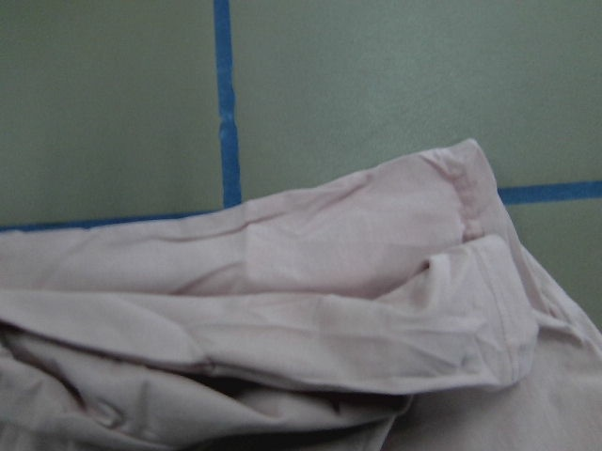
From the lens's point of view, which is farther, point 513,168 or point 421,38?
point 421,38

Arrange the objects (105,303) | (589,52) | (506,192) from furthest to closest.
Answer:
(589,52) > (506,192) > (105,303)

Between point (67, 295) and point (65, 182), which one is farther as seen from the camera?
point (65, 182)

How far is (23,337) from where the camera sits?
0.202 m

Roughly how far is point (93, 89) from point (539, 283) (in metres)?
0.270

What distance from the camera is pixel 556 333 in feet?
0.695

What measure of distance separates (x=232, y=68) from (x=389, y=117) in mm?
98

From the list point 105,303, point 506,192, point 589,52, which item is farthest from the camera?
point 589,52

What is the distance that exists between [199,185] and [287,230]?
0.180 feet

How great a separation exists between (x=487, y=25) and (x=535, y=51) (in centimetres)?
3.3

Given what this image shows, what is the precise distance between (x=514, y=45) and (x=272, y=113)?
0.508 ft

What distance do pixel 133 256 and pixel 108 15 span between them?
16.1cm

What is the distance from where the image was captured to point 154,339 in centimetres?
19.5

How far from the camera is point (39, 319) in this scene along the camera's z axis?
20.3 cm

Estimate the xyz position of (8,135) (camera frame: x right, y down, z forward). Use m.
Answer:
(-0.167, -0.050, 0.247)

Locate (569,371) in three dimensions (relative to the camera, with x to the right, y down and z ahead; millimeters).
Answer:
(127, 71, 207)

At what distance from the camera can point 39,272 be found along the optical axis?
220 mm

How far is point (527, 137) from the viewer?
24.7 cm

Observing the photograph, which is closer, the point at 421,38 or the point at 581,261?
the point at 581,261

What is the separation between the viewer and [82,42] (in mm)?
266

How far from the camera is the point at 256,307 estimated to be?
8.28 inches

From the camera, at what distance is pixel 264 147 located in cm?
24.5

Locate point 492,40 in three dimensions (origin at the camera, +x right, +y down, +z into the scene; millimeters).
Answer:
(117, -113, 267)
